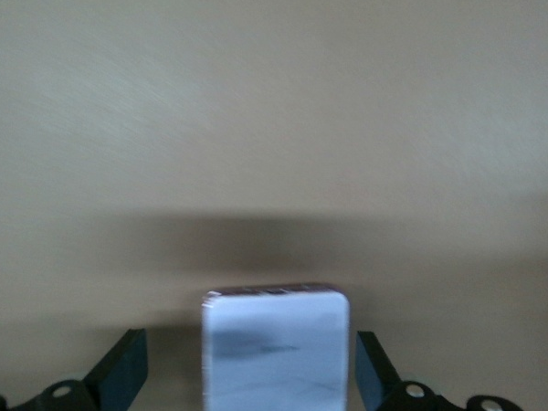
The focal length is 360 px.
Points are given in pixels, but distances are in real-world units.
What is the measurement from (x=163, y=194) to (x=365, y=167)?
0.108 meters

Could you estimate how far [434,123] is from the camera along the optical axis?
20.0 centimetres

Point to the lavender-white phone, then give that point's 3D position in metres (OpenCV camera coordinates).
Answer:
[275, 354], at (0.001, 0.066, 0.157)

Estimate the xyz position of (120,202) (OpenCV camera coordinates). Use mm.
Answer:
(-75, -2, 173)

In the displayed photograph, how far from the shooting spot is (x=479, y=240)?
21.4 cm

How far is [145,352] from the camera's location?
0.150 m

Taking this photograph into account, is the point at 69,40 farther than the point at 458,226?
No

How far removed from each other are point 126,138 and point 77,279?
73 millimetres

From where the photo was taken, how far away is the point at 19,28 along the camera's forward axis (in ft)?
0.513

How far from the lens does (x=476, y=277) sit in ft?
0.712

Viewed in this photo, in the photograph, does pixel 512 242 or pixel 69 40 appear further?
pixel 512 242

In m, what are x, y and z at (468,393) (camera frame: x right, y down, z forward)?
(0.125, 0.121, 0.226)

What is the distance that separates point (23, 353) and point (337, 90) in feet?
0.676

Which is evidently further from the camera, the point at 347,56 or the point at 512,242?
the point at 512,242

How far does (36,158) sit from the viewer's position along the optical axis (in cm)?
16.3

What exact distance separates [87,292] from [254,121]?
11.9 centimetres

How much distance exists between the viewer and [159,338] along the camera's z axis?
0.603ft

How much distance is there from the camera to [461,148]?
0.671 feet
